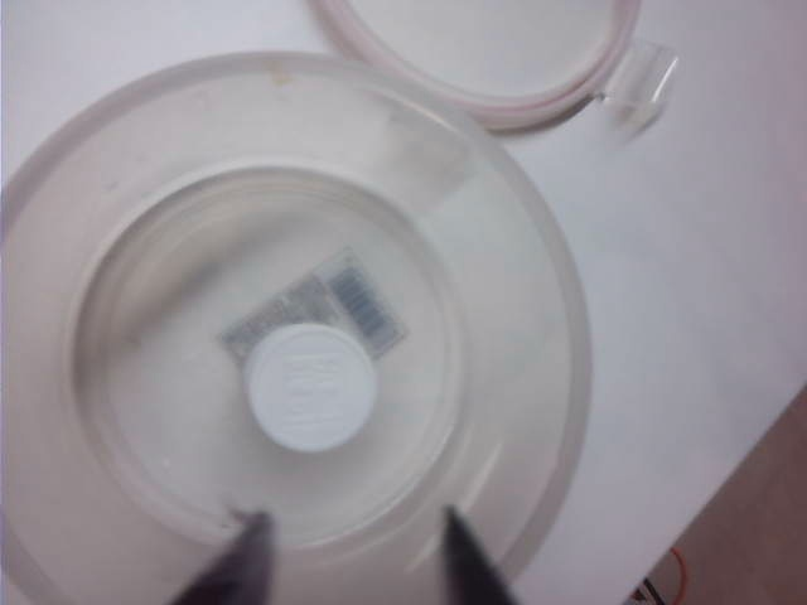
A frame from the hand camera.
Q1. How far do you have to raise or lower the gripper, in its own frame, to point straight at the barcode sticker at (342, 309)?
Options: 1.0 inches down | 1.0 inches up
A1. 1.0 inches down

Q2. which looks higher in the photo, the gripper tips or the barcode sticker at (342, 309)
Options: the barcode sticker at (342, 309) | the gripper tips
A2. the barcode sticker at (342, 309)

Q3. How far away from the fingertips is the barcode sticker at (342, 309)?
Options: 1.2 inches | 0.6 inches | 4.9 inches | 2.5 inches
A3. 4.9 inches

